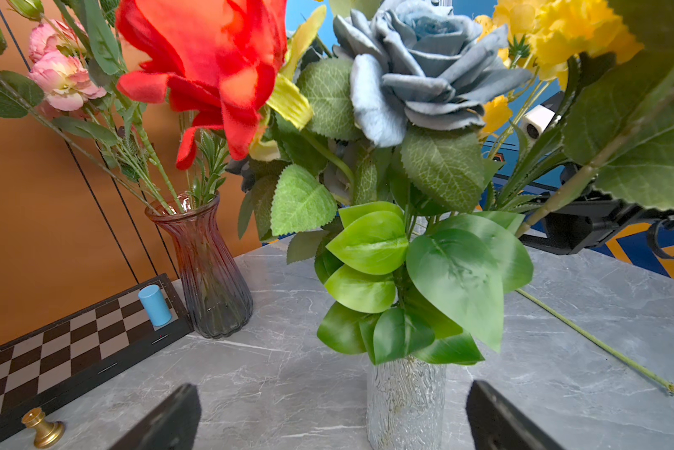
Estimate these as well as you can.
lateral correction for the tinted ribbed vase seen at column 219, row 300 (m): 0.185 to the left
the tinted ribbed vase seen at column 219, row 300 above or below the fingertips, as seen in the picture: above
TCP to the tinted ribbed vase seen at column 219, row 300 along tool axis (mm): 297
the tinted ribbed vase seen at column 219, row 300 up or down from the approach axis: down
